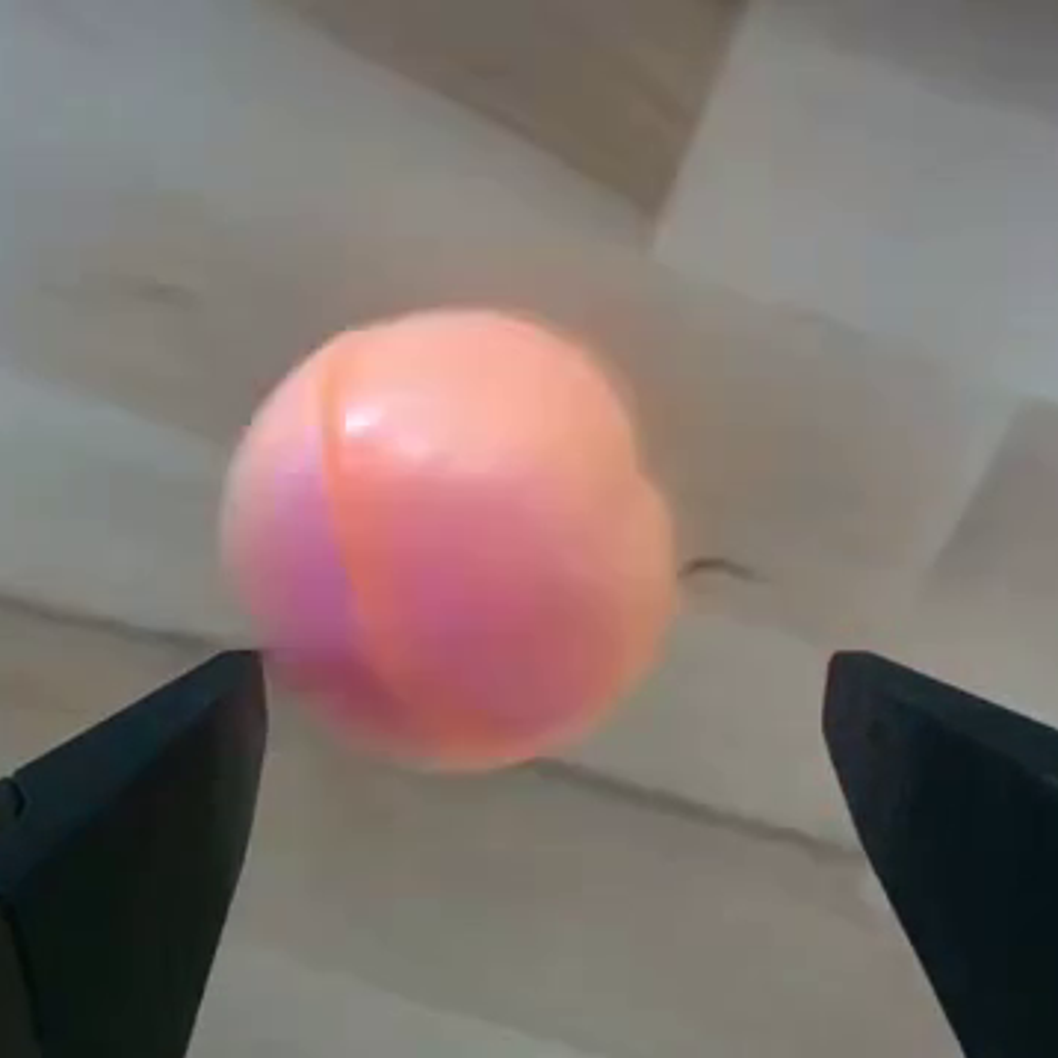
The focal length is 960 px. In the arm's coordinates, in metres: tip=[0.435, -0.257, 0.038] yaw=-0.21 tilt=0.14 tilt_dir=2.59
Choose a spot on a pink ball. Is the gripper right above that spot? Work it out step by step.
Pink ball: at (450, 565)
Where the gripper would land: (585, 613)
Gap right in the image ≈ -0.018 m
Gap up in the image ≈ 0.008 m
Image right, in the arm's axes = (cos(yaw), sin(yaw)) = (cos(-0.21), sin(-0.21)) = (0.978, -0.208)
Image up, in the arm's axes = (-sin(yaw), cos(yaw)) = (0.208, 0.978)
Move = gap right · image right + gap up · image up = -0.018 · (0.978, -0.208) + 0.008 · (0.208, 0.978) = (-0.016, 0.012) m
Target = tip + move = (0.435, -0.257) + (-0.016, 0.012) = (0.419, -0.245) m
Length of the move = √((-0.016)² + 0.012²) = 0.02000 m
Lined up (within 0.02 m)? 0.02000 ≥ 0.02, so no
